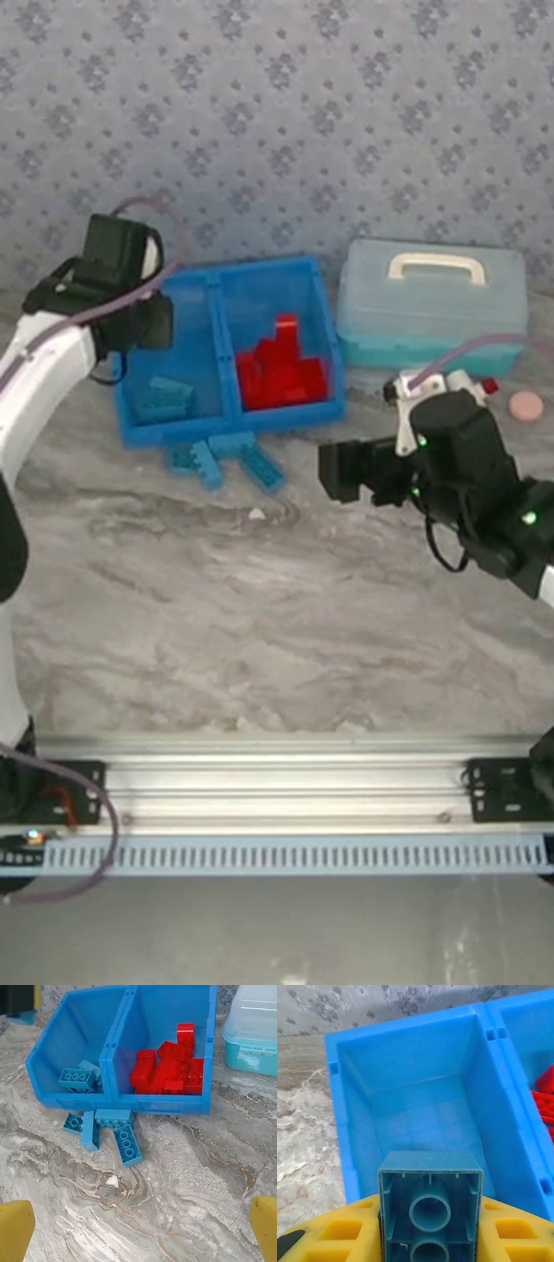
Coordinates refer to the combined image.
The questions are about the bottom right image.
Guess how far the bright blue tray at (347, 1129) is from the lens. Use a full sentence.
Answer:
The bright blue tray at (347, 1129) appears at a camera distance of 0.183 m.
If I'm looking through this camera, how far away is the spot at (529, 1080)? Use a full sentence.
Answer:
Along the camera's viewing axis, the spot at (529, 1080) is 0.300 m out.
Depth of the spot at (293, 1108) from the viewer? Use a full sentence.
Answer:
Seen from the camera, the spot at (293, 1108) lies at a depth of 0.311 m.
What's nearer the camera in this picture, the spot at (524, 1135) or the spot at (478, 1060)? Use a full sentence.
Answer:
Of the spot at (524, 1135) and the spot at (478, 1060), the camera is closer to the spot at (524, 1135).
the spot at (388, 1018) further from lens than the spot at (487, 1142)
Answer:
Yes
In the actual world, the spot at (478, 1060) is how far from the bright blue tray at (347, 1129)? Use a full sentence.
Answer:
distance from the spot at (478, 1060) to the bright blue tray at (347, 1129) is roughly 0.143 m
